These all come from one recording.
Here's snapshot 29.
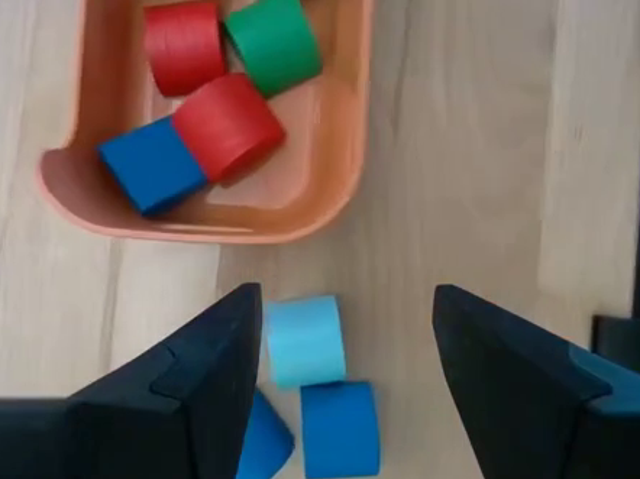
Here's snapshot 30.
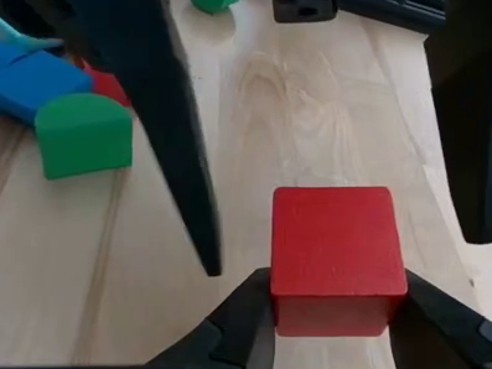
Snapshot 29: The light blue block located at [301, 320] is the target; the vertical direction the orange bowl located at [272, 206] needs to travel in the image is down.
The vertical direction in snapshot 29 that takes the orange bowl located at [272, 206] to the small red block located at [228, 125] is up.
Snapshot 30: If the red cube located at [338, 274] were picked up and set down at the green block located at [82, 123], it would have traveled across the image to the left.
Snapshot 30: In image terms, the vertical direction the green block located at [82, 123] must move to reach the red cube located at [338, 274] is down.
